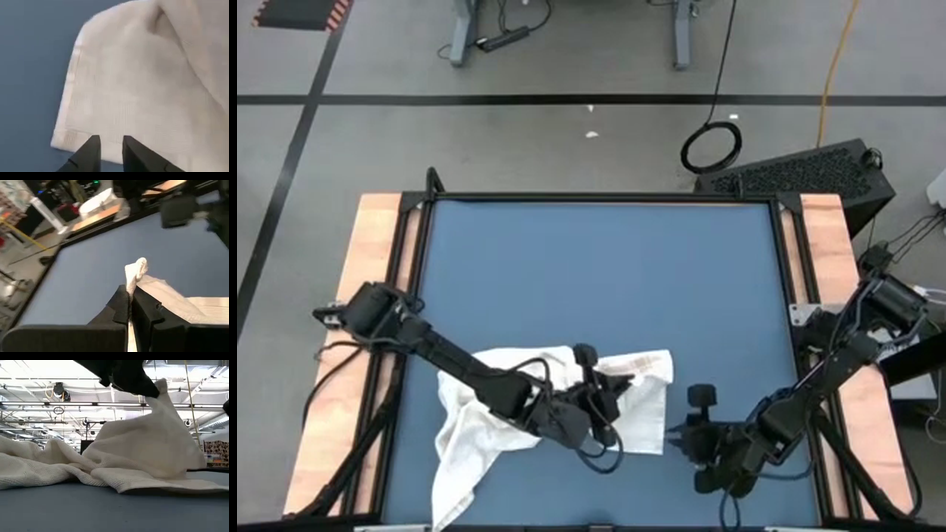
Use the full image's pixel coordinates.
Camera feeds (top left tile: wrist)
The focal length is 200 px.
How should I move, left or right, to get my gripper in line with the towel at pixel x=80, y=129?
My answer: left.

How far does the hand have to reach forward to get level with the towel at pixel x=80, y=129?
Still 40 millimetres.

